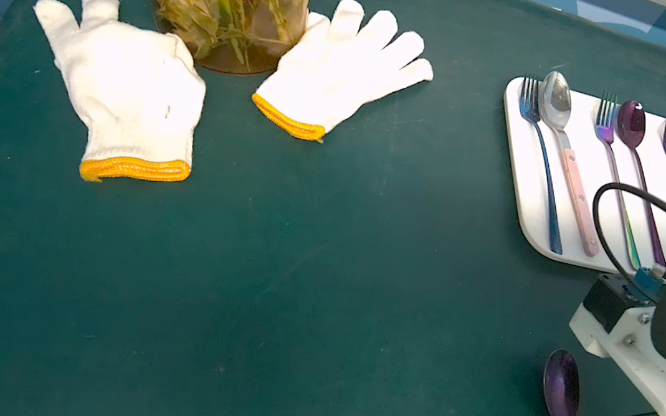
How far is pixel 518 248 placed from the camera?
35.5cm

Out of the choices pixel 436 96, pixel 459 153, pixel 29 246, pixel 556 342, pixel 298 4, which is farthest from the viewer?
pixel 436 96

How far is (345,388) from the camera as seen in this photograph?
0.932ft

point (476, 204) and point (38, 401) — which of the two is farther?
point (476, 204)

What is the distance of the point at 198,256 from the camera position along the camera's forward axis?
0.308 m

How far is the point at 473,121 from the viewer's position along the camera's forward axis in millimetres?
411

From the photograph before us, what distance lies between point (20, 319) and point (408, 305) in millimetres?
252

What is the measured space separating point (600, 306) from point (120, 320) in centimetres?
30.6

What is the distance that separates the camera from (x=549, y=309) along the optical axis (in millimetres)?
335

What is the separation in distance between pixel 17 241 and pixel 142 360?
113mm

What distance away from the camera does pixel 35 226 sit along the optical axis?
30.0 cm

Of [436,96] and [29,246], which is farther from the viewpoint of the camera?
[436,96]

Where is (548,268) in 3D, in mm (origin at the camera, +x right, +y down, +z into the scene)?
(191, 50, 352)

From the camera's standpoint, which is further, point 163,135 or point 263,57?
point 263,57

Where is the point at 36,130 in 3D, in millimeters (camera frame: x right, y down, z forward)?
(-217, -54, 332)

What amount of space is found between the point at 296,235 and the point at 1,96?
243mm

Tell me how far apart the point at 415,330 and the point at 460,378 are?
0.045 m

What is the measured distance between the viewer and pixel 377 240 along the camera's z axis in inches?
13.23

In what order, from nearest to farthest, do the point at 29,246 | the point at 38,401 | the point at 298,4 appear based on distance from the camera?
the point at 38,401 → the point at 29,246 → the point at 298,4

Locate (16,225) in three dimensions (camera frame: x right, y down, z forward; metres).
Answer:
(-0.208, 0.011, 0.299)

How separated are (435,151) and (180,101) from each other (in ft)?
0.730

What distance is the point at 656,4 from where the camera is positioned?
0.523 metres

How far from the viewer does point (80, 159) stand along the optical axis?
326 mm
